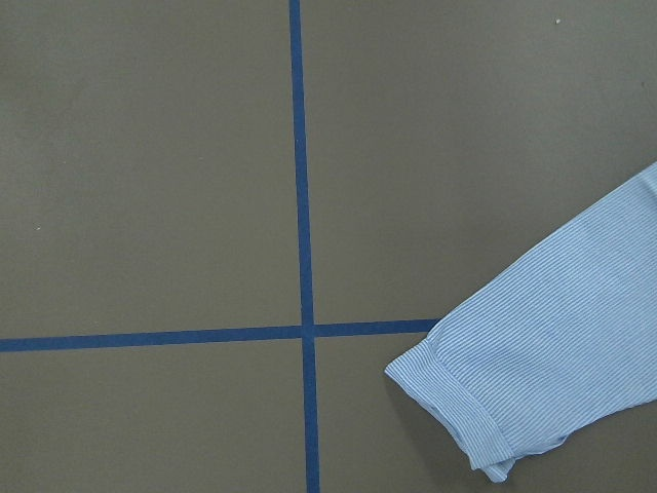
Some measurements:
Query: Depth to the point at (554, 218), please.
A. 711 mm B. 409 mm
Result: B
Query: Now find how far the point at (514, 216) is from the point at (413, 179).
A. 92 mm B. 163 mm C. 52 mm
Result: A
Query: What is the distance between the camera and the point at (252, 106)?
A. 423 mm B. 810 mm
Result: A
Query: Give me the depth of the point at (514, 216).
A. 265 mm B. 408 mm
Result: B
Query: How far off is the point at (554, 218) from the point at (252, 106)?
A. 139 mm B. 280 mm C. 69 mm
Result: B
